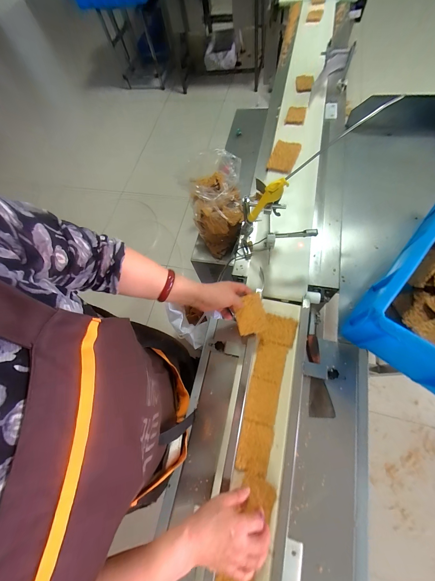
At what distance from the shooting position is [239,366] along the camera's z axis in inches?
21.96

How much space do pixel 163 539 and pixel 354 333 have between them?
0.469 meters

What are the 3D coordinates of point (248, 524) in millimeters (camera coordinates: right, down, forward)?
(53, 397, 388)

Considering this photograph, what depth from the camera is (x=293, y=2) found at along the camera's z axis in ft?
4.162

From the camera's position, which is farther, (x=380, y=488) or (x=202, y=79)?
(x=202, y=79)

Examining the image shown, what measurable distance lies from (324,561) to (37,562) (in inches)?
20.51

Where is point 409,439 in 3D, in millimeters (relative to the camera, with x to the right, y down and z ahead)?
(863, 669, 1029)

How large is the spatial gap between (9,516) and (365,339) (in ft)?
1.632

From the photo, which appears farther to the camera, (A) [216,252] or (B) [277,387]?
(A) [216,252]

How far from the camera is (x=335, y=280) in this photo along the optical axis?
0.615 m

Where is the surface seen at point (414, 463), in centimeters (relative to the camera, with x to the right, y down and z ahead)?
(85.7, 75.3, 99.6)

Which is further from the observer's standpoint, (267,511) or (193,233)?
(193,233)

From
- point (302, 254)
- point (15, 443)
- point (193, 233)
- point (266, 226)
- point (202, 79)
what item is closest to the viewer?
point (15, 443)

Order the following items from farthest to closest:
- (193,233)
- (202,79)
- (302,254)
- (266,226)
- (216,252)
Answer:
(202,79) → (193,233) → (216,252) → (266,226) → (302,254)

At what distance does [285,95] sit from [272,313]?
93.8 cm

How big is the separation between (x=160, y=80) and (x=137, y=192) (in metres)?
1.119

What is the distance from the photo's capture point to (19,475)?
0.146 metres

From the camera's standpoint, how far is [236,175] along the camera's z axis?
0.698 meters

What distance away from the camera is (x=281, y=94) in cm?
97.3

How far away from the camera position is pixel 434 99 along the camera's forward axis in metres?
0.731

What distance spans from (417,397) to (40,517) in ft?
4.738

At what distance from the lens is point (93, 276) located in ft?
1.194

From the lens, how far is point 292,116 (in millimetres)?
869
